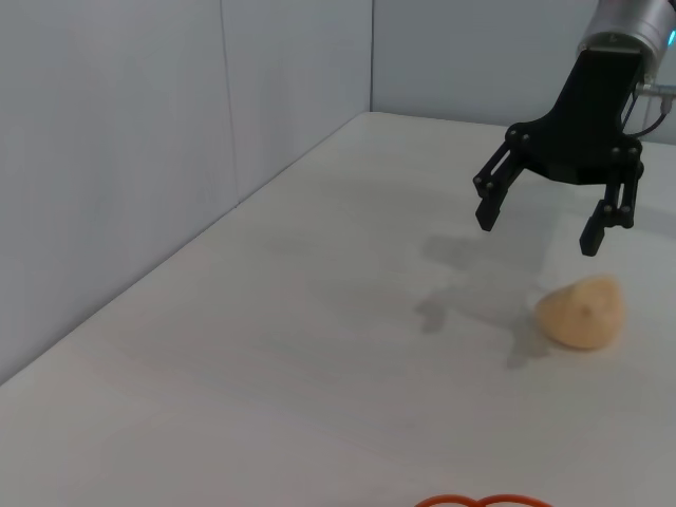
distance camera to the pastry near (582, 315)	465 millimetres.
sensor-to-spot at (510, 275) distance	578 millimetres.
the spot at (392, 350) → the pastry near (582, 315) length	138 millimetres.
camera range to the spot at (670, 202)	717 millimetres.
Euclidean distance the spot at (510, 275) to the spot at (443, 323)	104 millimetres.
